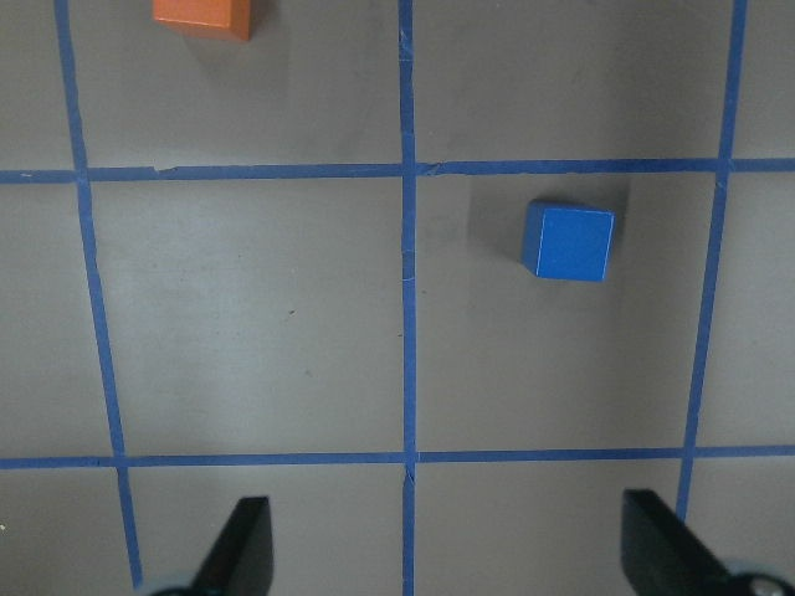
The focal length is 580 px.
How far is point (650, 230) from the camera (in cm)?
44.7
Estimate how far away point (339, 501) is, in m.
0.501
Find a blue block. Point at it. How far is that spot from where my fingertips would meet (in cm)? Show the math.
Where the fingertips would meet: pixel (442, 505), depth ~ 16.0 cm
Blue block: pixel (567, 236), depth ~ 39.8 cm
Ahead = object depth - fingertip depth = 39.8 - 16.0 = 23.8 cm
Right of the fingertips ~ 10.3 cm
Down from the fingertips ~ -10.0 cm
Straight-line distance = sqrt(ahead**2 + right**2 + down**2) = sqrt(23.8**2 + 10.3**2 + (-10.0)**2) = 27.8 cm
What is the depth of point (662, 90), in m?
0.423
